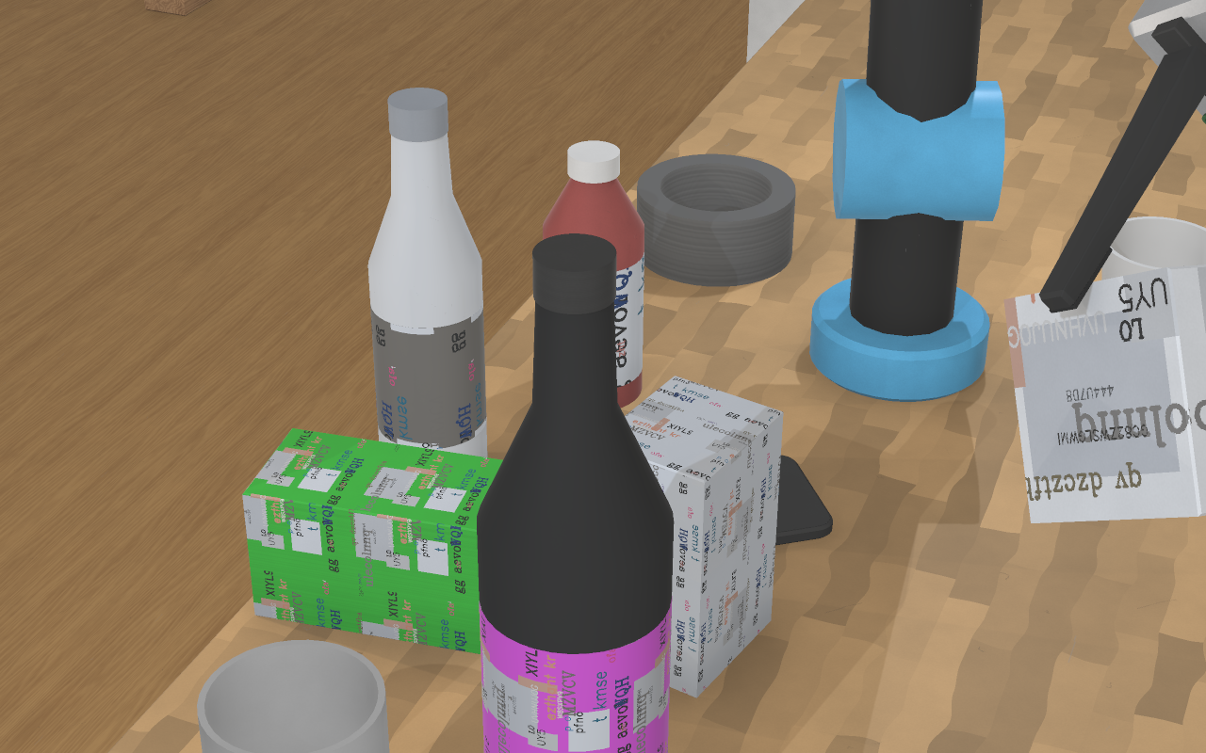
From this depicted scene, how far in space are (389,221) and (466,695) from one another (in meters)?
0.248

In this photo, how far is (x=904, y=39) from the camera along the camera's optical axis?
1.121 meters

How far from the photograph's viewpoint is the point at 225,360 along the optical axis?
109.54 inches

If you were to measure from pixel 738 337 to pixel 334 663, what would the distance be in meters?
0.483

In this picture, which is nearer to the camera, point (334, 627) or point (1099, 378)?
point (1099, 378)

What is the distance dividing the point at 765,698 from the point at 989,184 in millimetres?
347

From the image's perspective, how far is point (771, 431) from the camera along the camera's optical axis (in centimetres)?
94.8

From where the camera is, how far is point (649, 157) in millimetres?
3372

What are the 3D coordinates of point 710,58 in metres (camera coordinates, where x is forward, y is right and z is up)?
(3.758, 0.203, 0.597)

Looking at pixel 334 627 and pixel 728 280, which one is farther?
pixel 728 280

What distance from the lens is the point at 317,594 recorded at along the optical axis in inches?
39.43

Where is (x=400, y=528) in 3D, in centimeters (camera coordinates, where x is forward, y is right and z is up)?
(96.6, -9.8, -7.3)

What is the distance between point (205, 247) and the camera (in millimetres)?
3079

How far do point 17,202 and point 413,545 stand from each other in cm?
242.3

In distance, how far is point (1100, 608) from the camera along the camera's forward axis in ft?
3.375

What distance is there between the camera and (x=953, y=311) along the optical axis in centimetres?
121.8
